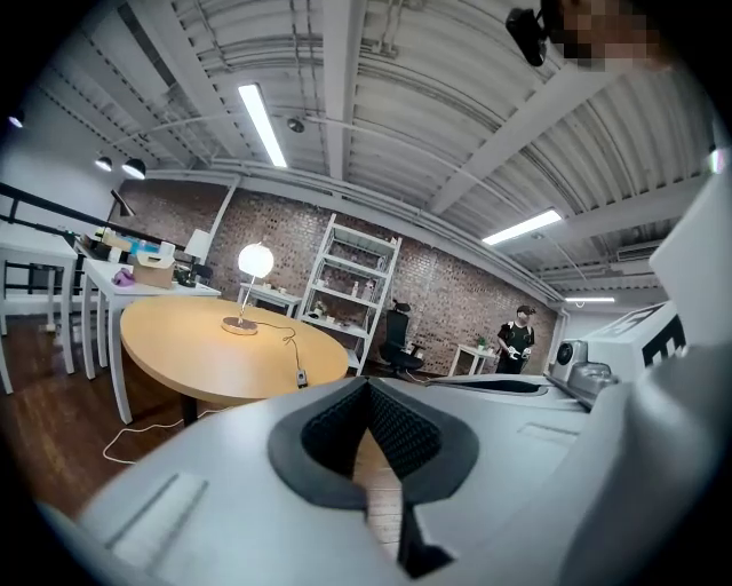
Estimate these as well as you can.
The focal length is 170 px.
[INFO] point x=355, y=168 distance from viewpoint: 2.43 m
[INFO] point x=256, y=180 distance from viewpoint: 2.61 m
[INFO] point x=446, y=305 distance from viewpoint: 3.03 m
